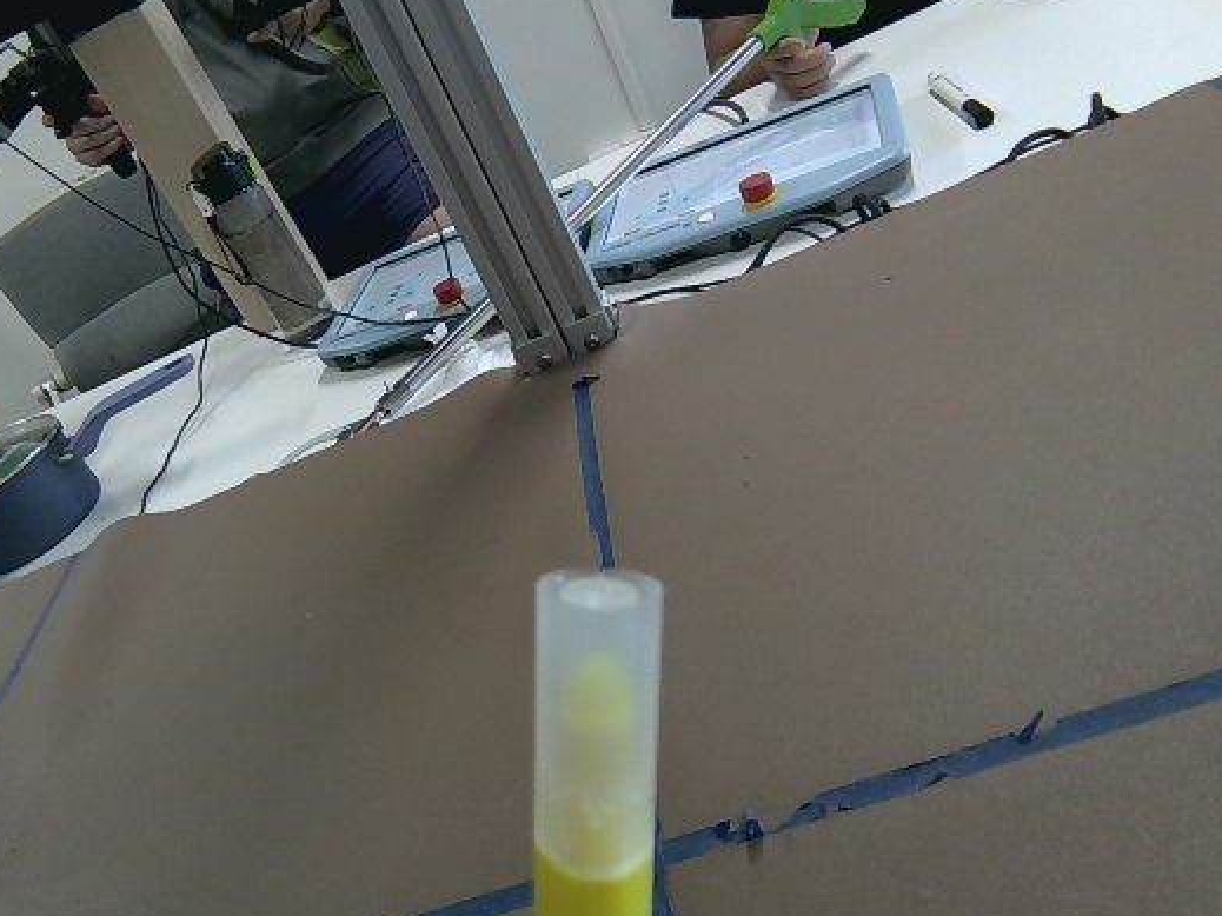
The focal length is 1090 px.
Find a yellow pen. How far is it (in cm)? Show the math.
Location: (596, 615)
Edges: (536, 786), (653, 788)
Size in pixels = sqrt((653 - 536)**2 + (788 - 786)**2) = 117 px
Physical size ~ 1.4 cm
Distance from the camera = focal length * physical size / size in pixels = 1090 * 1.4 / 117 = 13.0 cm
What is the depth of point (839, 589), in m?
0.438
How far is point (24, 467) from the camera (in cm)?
108.4
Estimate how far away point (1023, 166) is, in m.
0.650
